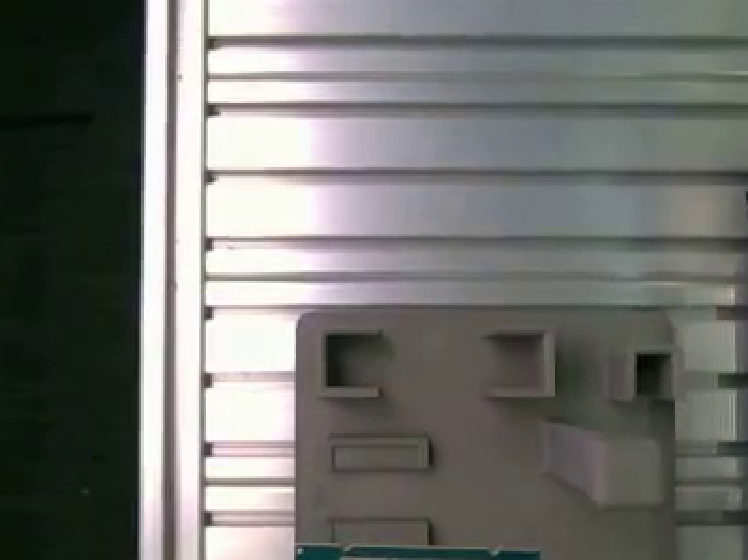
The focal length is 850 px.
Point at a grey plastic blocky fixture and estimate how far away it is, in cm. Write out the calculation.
Position in the image: (639, 372)
Opposite edges: (605, 374), (680, 374)
Size in the image = 680 - 605 = 75 px
Real size ≈ 4.0 cm
Distance from the camera = focal length * real size / size in the image = 850 * 4.0 / 75 = 45.3 cm
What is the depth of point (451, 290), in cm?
50.0
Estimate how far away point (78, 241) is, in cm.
134.7
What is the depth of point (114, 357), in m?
1.342
